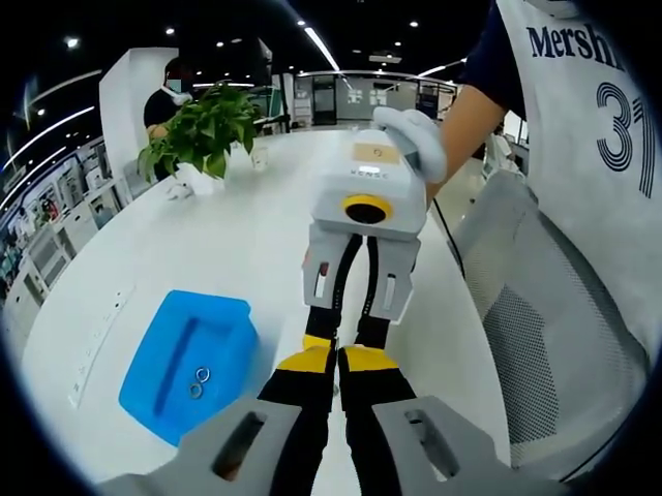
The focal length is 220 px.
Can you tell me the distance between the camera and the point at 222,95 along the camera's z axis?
45.7 cm

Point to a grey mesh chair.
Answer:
(549, 350)

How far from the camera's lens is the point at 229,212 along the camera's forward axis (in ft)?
1.59

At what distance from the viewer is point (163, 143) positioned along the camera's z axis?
16.00 inches

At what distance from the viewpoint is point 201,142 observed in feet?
1.45

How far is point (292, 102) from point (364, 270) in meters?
6.84

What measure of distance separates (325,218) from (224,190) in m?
0.60

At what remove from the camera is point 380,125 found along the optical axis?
12.6 cm

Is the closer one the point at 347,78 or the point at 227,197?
the point at 227,197

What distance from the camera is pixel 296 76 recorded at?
485.5 centimetres

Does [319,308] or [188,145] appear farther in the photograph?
[188,145]

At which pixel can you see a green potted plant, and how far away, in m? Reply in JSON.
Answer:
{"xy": [202, 129], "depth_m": 0.399}

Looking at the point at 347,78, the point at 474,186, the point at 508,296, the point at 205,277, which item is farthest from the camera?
the point at 347,78

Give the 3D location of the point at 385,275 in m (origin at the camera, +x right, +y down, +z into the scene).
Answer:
(0.036, 0.018, 0.155)

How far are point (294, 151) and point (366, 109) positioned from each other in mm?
5715

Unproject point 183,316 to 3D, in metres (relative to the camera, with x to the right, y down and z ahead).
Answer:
(-0.200, 0.088, 0.228)

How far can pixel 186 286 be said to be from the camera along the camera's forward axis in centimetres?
29.1

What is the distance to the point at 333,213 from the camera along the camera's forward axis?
0.13m

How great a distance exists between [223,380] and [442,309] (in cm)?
26.1
